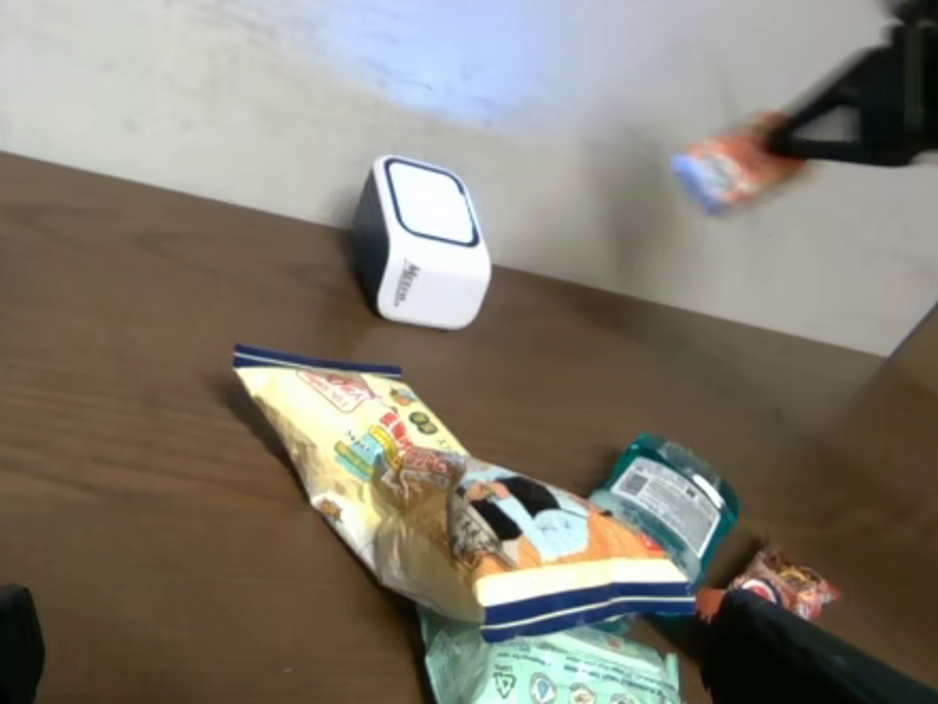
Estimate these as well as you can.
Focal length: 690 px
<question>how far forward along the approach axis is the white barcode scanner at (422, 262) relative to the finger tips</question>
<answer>40.7 centimeters</answer>
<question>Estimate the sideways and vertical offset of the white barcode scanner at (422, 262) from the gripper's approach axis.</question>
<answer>right: 3.7 centimeters and down: 6.6 centimeters</answer>
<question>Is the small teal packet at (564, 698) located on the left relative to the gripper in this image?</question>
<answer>no</answer>
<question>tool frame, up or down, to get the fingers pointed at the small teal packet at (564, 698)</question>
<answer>down</answer>
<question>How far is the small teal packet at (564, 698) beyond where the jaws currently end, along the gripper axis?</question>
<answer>11.2 centimeters</answer>
